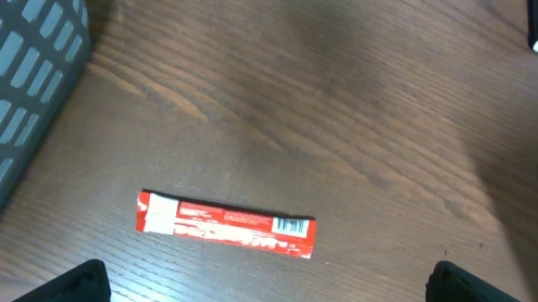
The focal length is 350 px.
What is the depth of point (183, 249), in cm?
31.1
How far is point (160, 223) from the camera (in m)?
0.310
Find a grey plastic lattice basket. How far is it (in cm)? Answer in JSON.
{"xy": [3, 35], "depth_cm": 19.4}
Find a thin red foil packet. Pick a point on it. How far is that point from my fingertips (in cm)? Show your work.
Where the fingertips would meet: pixel (262, 281), depth ~ 9.5 cm
Thin red foil packet: pixel (223, 224), depth ~ 31.5 cm
Ahead = object depth - fingertip depth = 31.5 - 9.5 = 22.0 cm
Right of the fingertips ~ -3.7 cm
Down from the fingertips ~ 2.7 cm
Total distance = sqrt(ahead**2 + right**2 + down**2) = sqrt(22.0**2 + (-3.7)**2 + 2.7**2) = 22.5 cm
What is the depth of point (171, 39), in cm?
33.5
